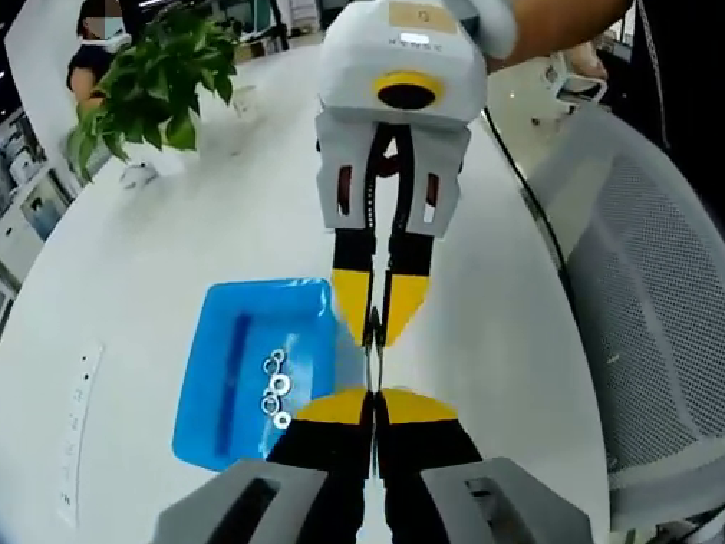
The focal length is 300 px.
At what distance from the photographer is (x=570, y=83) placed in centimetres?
129.1

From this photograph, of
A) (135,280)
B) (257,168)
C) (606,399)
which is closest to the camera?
(606,399)

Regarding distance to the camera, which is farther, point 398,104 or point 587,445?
point 587,445

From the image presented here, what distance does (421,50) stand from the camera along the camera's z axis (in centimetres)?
8.0

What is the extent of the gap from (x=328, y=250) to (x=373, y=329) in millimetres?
184

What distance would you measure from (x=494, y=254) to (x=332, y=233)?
18.9cm

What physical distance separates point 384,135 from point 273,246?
0.803 ft

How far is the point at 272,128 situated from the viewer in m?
0.581

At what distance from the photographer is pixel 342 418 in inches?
3.44

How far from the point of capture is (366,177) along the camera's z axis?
0.155 metres

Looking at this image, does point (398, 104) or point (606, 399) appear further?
point (606, 399)

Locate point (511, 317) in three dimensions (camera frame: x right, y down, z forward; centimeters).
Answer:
(14.1, 4.5, 26.0)

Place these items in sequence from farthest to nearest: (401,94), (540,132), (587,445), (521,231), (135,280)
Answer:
(540,132)
(135,280)
(521,231)
(587,445)
(401,94)

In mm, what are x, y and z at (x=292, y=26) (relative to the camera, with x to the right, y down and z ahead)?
(-1462, -4848, 4450)

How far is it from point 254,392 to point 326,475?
22.2 centimetres

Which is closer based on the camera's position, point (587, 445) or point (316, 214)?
point (587, 445)

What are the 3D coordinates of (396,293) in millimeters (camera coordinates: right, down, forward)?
(18, 11, 160)

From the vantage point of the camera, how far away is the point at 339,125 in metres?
0.144

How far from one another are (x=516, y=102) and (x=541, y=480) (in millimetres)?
2790

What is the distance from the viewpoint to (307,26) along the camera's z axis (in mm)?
4477

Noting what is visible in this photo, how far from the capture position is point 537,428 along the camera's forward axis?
0.195 meters

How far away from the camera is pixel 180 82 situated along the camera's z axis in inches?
14.46

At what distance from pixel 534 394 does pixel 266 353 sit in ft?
0.802
